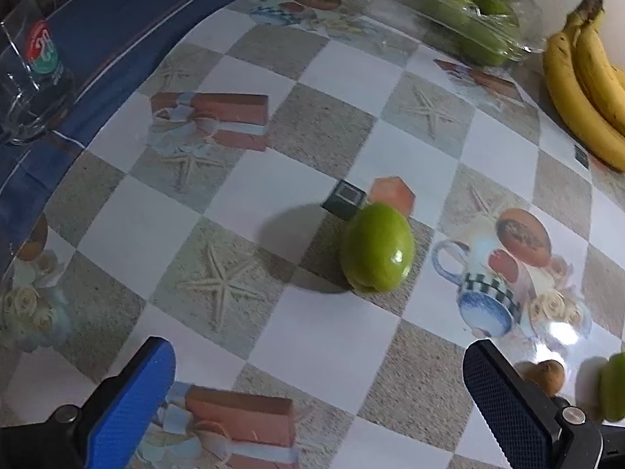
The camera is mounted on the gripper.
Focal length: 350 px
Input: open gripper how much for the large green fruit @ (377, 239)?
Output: Roughly 3.9 centimeters.
